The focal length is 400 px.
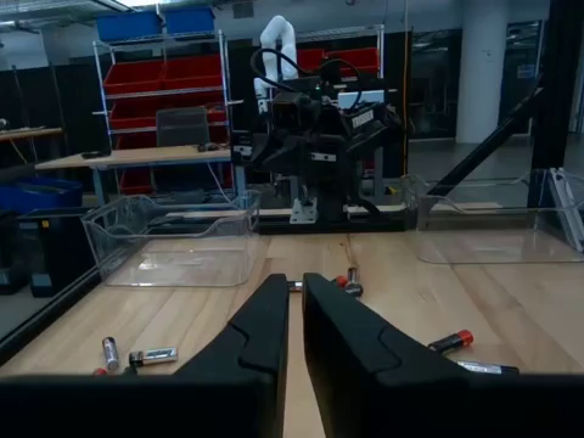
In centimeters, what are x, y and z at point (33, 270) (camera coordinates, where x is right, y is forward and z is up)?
(-165.0, 235.6, -33.1)

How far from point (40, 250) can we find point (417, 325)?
253.9 cm

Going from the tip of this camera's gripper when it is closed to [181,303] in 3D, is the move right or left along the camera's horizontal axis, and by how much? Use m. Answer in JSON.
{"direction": "left", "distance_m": 0.146}

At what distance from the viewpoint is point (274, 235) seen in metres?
0.756

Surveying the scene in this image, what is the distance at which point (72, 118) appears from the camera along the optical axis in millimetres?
3876

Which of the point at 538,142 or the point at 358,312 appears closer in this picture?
the point at 358,312

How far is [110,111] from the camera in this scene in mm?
3613

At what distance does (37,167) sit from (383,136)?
302.1 centimetres

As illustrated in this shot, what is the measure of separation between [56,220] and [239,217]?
217.1 centimetres

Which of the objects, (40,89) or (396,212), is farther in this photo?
(40,89)

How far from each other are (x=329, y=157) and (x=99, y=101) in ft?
13.060

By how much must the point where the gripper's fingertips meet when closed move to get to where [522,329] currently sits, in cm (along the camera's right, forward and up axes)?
(24.1, 32.3, -9.6)

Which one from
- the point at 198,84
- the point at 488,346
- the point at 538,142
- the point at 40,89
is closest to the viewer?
the point at 488,346

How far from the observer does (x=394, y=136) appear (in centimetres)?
87.8

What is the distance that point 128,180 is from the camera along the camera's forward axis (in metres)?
3.608

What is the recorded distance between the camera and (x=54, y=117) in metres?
3.929

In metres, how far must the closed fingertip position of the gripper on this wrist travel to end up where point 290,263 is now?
0.522

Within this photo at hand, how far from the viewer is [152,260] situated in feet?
1.814

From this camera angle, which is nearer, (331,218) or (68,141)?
(331,218)

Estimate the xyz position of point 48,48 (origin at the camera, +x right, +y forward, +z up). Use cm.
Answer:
(-268.8, 409.3, 188.7)

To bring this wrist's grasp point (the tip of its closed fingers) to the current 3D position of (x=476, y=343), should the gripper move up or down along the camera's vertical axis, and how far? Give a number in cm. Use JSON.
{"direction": "down", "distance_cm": 10.5}

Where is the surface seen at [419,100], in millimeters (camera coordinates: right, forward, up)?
(1490, 4811, 1401)

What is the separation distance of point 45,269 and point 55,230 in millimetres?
296

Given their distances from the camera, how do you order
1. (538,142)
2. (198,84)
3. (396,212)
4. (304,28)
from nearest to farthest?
(538,142) < (396,212) < (198,84) < (304,28)

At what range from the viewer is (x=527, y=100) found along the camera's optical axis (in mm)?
676

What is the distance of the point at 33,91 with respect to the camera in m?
3.894

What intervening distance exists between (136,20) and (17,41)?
5.301ft
